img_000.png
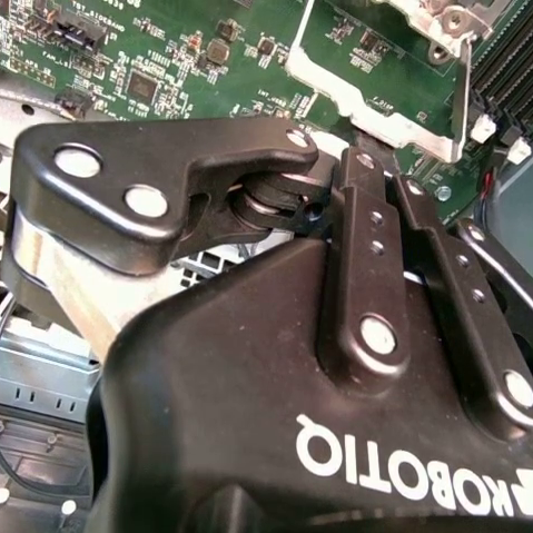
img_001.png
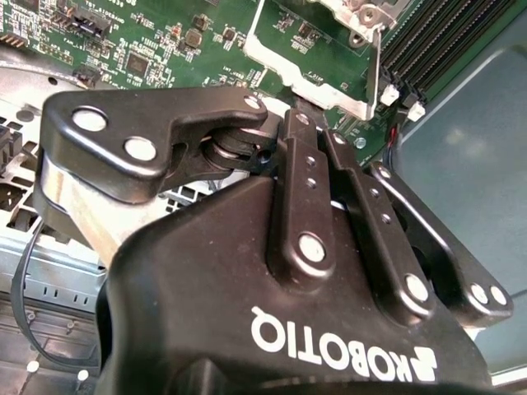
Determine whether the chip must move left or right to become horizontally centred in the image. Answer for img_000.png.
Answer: right
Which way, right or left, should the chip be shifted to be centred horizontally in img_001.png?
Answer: right
